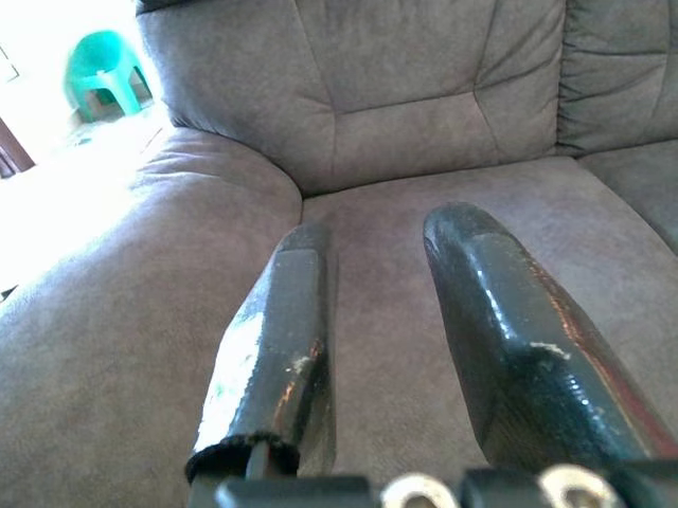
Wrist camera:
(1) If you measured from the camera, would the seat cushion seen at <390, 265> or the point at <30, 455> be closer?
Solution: The point at <30, 455>
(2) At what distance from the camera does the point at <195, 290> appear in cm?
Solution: 44.1 centimeters
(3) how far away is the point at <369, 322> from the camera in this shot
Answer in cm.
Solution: 48.1 centimeters
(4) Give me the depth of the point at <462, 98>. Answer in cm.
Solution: 68.1 centimeters
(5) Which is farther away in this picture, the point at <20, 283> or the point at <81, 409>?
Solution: The point at <20, 283>
